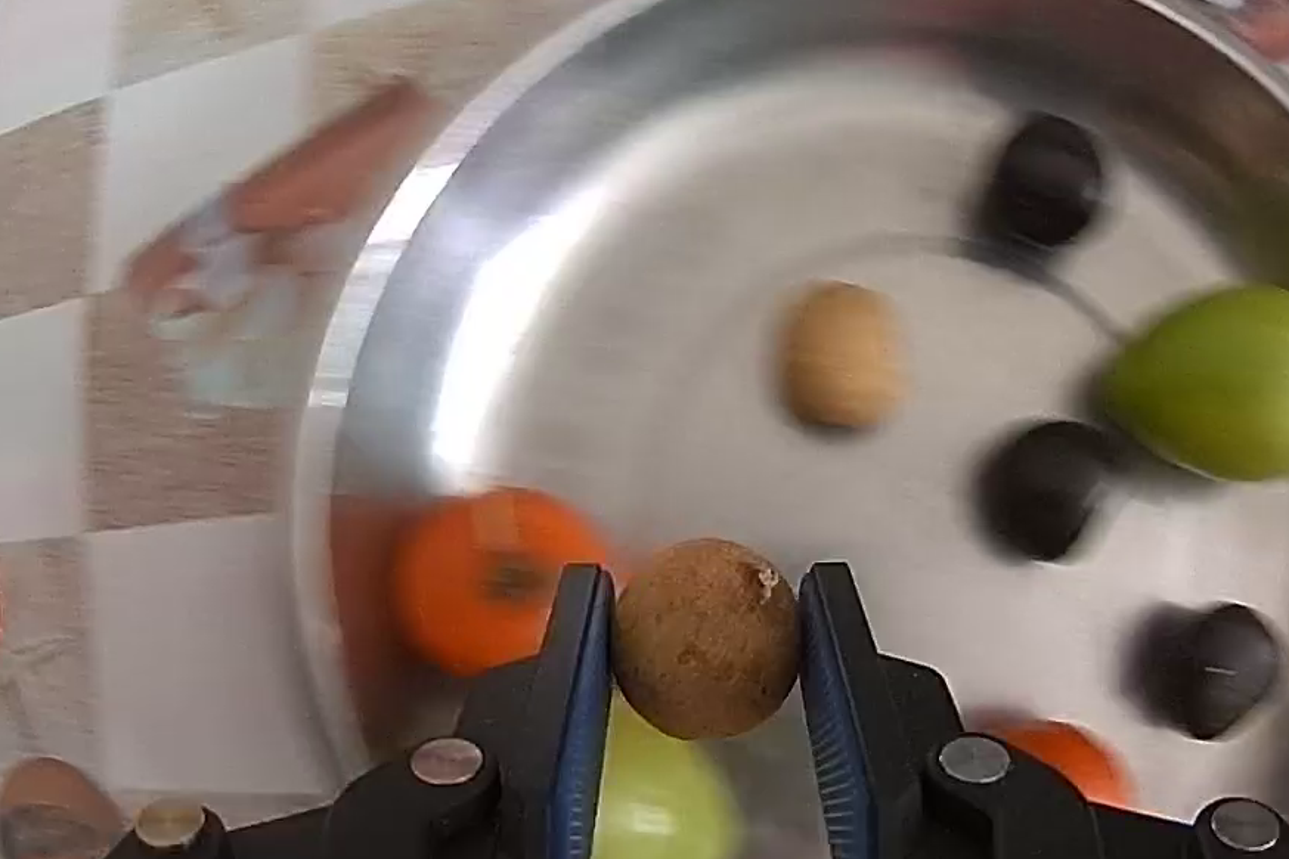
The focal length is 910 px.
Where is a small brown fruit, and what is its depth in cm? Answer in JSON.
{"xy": [703, 653], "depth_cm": 10.4}
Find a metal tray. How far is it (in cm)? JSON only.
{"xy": [564, 294], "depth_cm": 18.3}
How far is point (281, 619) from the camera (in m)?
0.171
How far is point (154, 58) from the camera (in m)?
0.210
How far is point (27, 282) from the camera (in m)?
0.196
